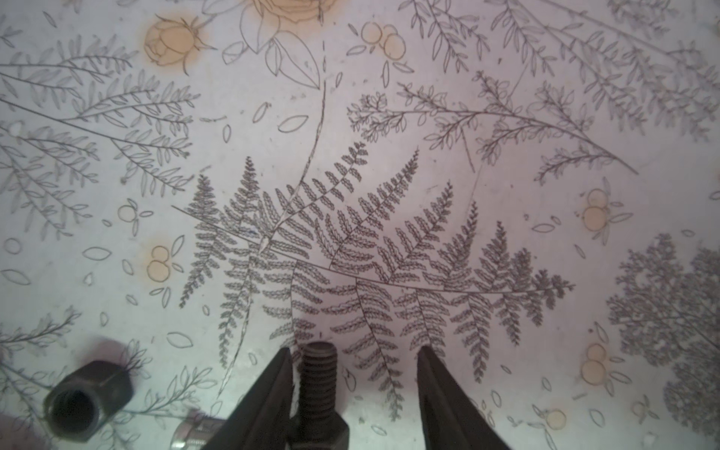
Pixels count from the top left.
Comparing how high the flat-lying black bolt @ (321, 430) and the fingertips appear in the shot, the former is lower.
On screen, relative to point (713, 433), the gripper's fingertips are higher.
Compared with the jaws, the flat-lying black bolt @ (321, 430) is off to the left.
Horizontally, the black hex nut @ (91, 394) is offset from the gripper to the left.
